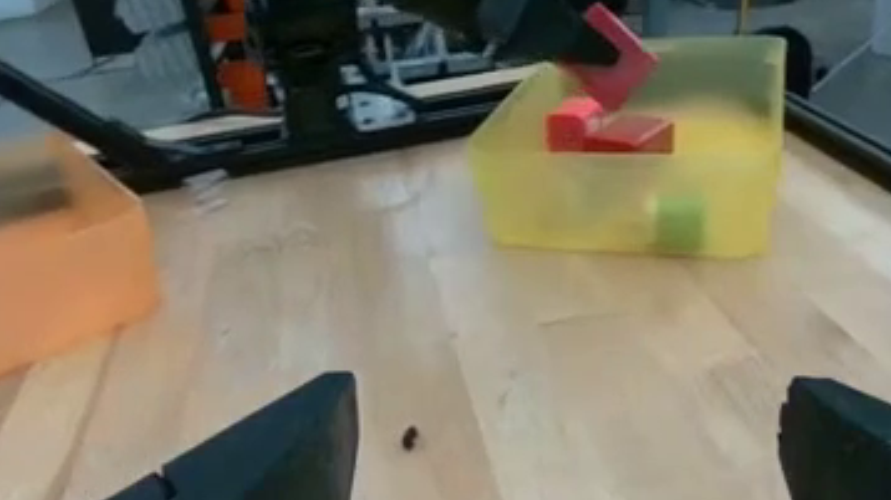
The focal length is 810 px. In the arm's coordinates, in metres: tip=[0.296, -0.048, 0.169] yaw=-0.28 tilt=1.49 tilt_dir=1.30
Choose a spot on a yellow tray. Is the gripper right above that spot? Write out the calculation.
Yellow tray: at (678, 202)
Spot straight below the gripper: below the image
Offset right in the image: about 0.086 m
Offset up in the image: about 0.344 m
Image right, in the arm's axes = (cos(yaw), sin(yaw)) = (cos(-0.28), sin(-0.28)) = (0.961, -0.276)
Image up, in the arm's axes = (-sin(yaw), cos(yaw)) = (0.276, 0.961)
Move = offset right * image right + offset up * image up = 0.086 * (0.961, -0.276) + 0.344 * (0.276, 0.961) = (0.178, 0.307) m
Target = tip + move = (0.296, -0.048) + (0.178, 0.307) = (0.474, 0.259) m
Distance to move = sqrt(0.178^2 + 0.307^2) = 0.355 m
Lined up (within 0.02 m)? 0.355 >= 0.02, so no
